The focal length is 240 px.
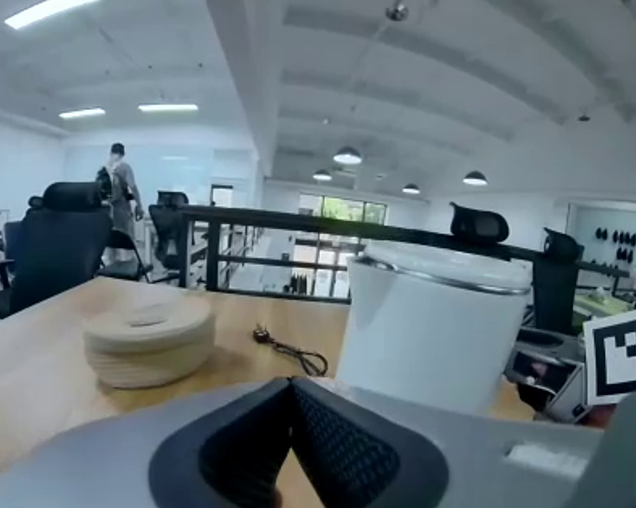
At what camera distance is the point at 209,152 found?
498.5 centimetres

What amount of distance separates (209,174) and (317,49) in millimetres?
3520

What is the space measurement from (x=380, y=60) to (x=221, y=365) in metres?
4.592

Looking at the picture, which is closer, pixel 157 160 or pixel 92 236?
pixel 92 236

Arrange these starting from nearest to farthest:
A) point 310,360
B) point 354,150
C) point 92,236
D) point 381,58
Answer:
point 310,360, point 92,236, point 381,58, point 354,150

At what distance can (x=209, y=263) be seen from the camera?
1121 mm

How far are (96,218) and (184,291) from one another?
0.739m

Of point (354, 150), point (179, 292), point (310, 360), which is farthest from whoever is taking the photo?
point (354, 150)

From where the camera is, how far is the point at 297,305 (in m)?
0.756

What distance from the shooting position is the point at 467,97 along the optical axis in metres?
3.837

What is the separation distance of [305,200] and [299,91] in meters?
3.005

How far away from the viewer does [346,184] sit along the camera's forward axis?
6.981 m

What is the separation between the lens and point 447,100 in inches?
161.03

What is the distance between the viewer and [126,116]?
4113mm

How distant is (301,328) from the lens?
60.7 centimetres

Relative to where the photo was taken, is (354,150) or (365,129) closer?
(354,150)

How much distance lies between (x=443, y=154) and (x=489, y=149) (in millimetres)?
1218

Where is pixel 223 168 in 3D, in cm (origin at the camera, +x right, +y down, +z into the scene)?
(-217.4, -200.9, 520.4)

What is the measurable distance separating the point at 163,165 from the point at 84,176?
7.162ft

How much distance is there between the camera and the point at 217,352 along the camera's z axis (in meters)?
0.436

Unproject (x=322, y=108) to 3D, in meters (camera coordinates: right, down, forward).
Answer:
(0.138, -3.282, 5.009)

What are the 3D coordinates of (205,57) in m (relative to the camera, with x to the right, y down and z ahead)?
(-1.871, -3.448, 3.244)

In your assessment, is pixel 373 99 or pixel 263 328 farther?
pixel 373 99
